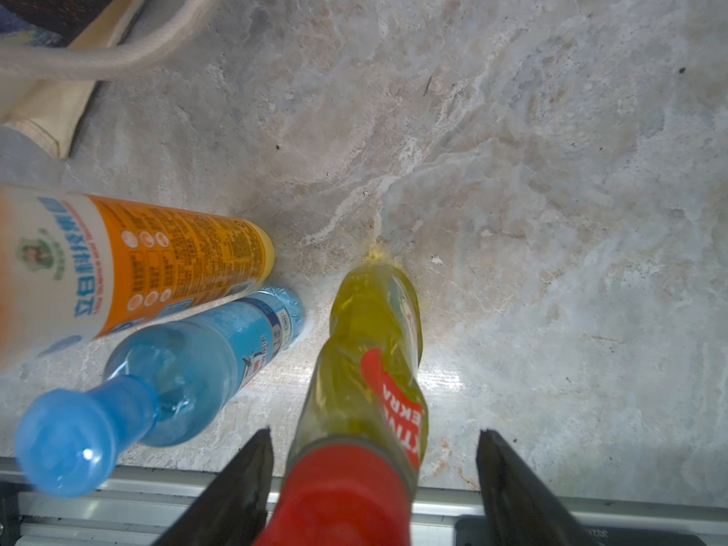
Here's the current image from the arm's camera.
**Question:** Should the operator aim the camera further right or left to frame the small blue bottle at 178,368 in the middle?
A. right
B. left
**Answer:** B. left

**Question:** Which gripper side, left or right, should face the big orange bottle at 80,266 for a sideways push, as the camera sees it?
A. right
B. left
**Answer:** B. left

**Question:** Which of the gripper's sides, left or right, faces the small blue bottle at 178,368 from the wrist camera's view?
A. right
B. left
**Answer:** B. left

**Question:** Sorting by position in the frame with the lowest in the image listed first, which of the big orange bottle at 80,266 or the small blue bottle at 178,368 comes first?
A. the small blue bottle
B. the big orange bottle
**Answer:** A. the small blue bottle

